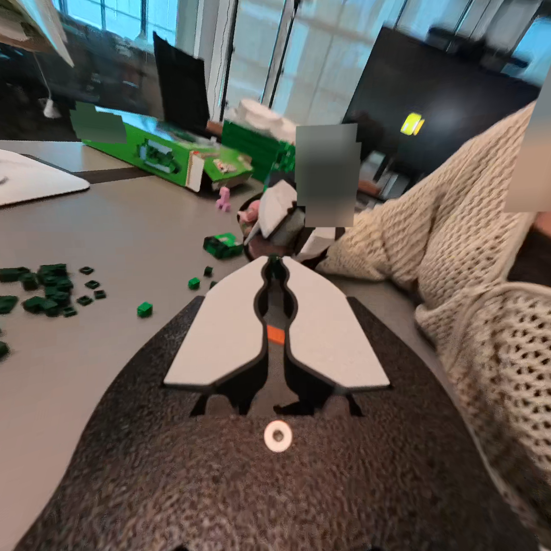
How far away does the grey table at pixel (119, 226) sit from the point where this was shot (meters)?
Approx. 0.30 m.
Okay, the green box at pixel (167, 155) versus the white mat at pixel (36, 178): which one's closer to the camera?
The white mat.
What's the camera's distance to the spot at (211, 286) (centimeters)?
Approx. 26 cm.
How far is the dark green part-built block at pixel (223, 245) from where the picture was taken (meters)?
Approx. 0.31 m.
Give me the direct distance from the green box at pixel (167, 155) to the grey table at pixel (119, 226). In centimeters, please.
Approx. 24 cm.
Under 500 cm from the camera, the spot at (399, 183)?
Yes.
